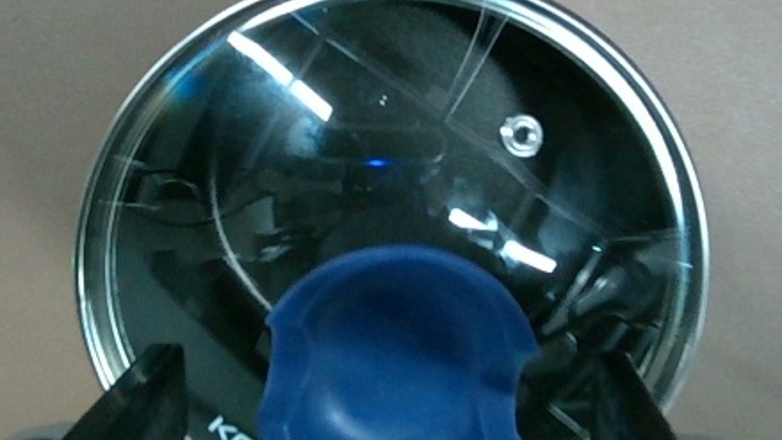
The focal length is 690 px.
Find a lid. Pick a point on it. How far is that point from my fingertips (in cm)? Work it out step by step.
Where the fingertips would meet: at (389, 389), depth ≈ 16.4 cm
Lid: at (369, 107), depth ≈ 19.0 cm
Forward = object depth - fingertip depth = 19.0 - 16.4 = 2.6 cm
Right of the fingertips ≈ -0.7 cm
Down from the fingertips ≈ -6.8 cm
Straight-line distance = sqrt(forward^2 + right^2 + down^2) = sqrt(2.6^2 + (-0.7)^2 + (-6.8)^2) = 7.3 cm
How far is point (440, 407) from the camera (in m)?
0.147
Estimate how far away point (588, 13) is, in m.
0.259
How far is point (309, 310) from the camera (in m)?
0.148
